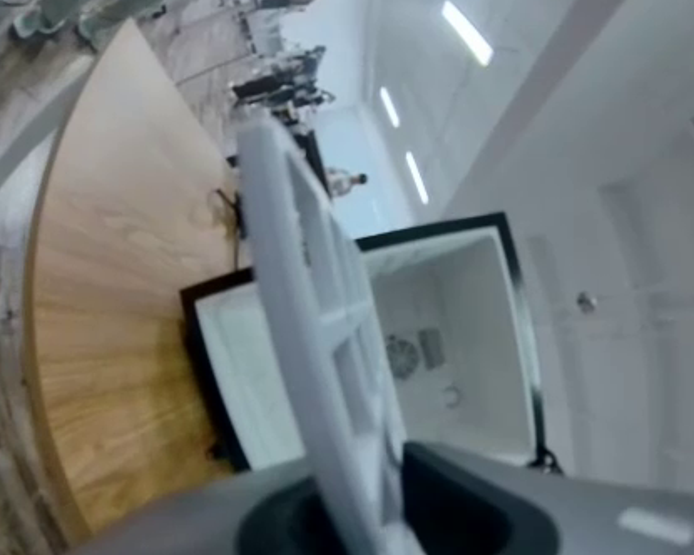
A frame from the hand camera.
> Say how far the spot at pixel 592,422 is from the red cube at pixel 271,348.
I can't see the red cube here.
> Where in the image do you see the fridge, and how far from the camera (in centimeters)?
452,341, 49 cm
